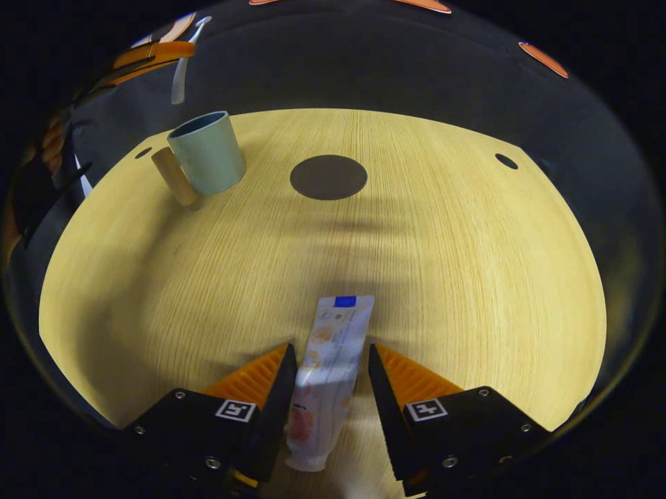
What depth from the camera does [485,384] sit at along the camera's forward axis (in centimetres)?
12.9

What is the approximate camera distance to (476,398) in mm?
59

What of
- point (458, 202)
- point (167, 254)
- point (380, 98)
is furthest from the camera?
point (380, 98)

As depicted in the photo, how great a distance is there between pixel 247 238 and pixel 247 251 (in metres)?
0.019

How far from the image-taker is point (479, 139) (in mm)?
373

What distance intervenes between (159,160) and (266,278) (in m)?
0.181

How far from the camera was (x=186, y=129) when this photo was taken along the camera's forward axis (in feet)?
0.684

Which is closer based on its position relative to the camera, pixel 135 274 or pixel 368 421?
pixel 368 421

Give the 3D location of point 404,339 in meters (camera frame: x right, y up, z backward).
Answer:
(0.058, -0.082, -0.161)

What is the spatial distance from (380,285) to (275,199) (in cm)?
16.1

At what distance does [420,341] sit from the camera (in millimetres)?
159

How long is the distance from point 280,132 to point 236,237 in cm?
26.7

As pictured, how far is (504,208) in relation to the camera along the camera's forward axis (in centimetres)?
24.7

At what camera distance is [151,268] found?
19.9cm

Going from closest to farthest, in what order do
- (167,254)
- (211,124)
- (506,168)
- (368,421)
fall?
(368,421), (211,124), (167,254), (506,168)

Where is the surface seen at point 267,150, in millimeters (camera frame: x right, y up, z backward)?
(-104, 181, -317)

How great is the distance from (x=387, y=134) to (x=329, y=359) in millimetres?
396

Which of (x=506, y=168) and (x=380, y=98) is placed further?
(x=380, y=98)

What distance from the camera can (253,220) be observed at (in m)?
0.233

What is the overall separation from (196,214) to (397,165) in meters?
0.282

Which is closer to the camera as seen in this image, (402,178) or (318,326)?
(318,326)

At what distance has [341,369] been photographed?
13.5cm

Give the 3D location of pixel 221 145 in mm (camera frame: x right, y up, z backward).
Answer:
(-132, 143, -216)
